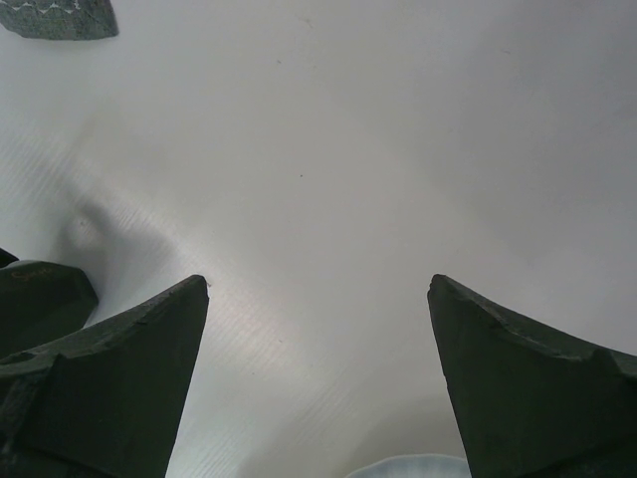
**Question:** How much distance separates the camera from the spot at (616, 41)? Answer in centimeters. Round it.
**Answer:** 26 centimeters

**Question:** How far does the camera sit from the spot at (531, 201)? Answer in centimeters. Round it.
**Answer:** 28 centimeters

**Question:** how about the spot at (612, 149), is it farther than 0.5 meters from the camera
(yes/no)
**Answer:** No

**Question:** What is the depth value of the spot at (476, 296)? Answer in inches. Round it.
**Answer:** 5 inches

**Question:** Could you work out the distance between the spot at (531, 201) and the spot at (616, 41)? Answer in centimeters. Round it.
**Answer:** 12 centimeters

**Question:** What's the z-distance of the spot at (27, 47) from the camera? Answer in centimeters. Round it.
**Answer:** 30 centimeters

